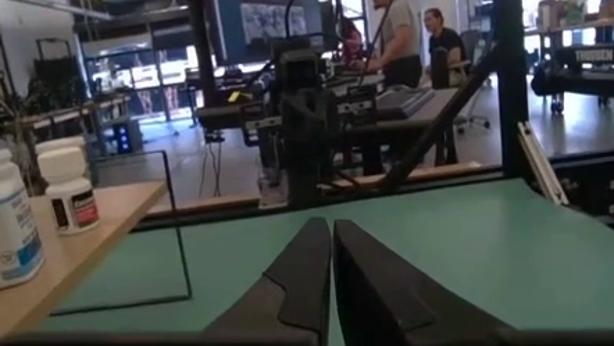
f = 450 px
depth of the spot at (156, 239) 74.3 cm.
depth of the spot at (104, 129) 462.6 cm.
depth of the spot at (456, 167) 88.5 cm.
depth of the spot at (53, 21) 485.4 cm.
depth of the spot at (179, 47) 476.0 cm.
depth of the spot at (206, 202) 88.5 cm.
